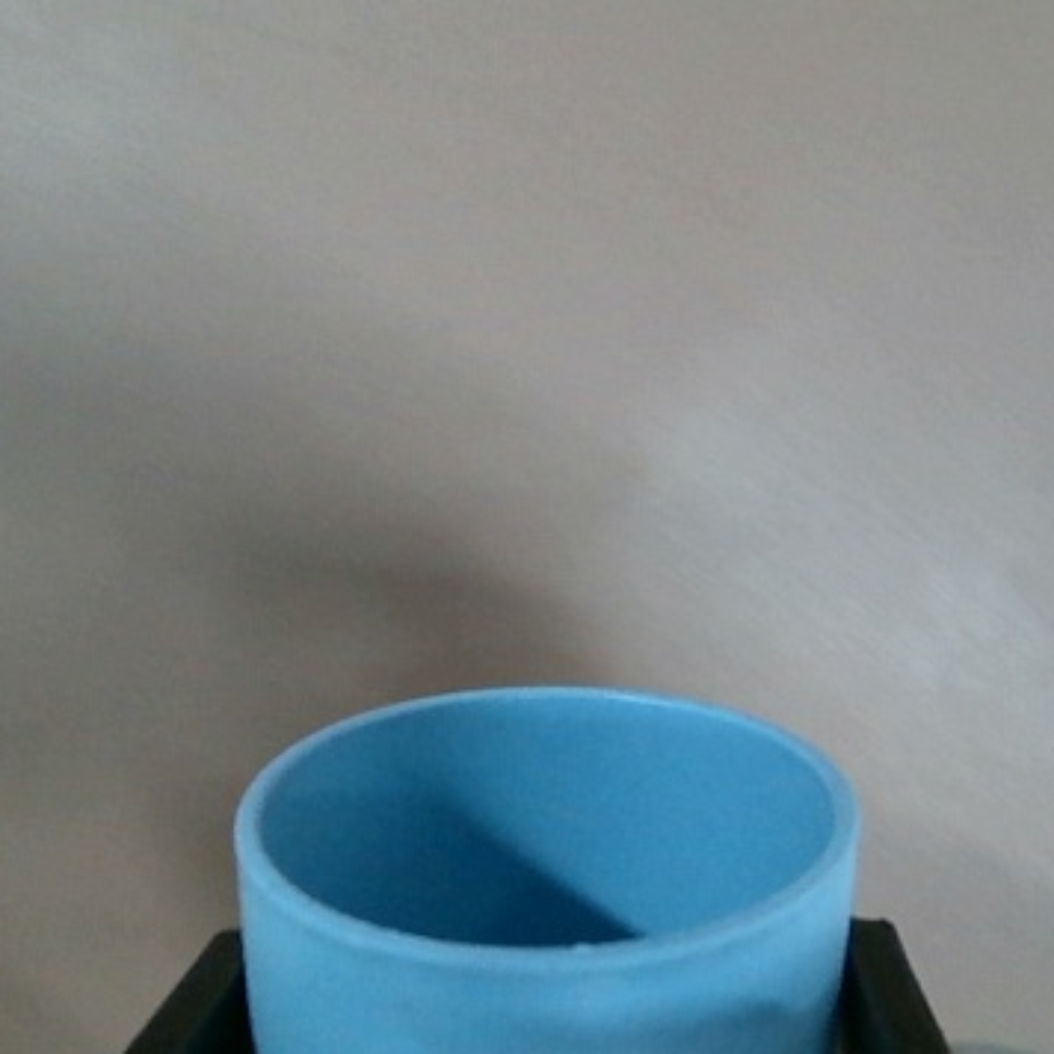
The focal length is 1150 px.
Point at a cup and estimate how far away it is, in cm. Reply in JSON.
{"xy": [549, 913], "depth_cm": 18.5}
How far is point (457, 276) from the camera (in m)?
0.28
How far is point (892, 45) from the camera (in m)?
0.27
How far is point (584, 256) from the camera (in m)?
0.28
